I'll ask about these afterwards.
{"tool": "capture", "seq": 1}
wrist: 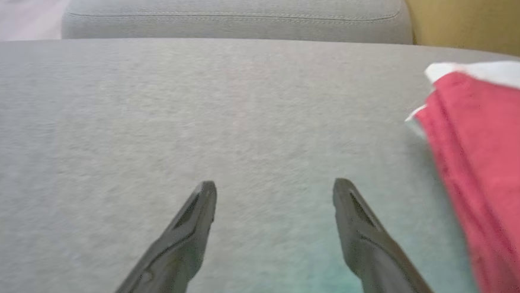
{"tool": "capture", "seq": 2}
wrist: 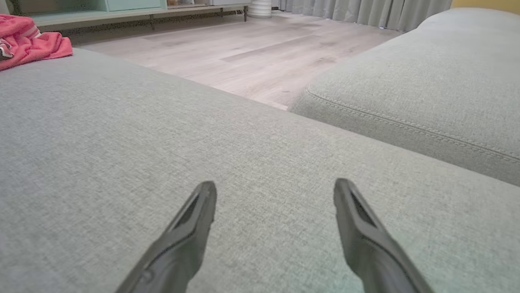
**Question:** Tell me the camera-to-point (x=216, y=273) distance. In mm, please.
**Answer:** 110 millimetres

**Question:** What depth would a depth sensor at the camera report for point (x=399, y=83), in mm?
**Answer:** 426 millimetres

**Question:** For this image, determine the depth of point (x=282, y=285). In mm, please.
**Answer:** 107 millimetres

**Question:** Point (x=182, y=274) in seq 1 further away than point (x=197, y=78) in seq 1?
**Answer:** no

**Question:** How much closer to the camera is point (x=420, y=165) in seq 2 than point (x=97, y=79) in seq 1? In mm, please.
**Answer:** 40 millimetres

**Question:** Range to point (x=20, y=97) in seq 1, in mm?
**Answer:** 227 millimetres

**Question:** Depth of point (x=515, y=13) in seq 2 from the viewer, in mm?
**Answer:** 1903 millimetres

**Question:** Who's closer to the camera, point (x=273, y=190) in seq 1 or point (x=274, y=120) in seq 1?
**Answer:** point (x=273, y=190) in seq 1

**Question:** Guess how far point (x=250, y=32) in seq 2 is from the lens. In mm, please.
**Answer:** 2498 millimetres

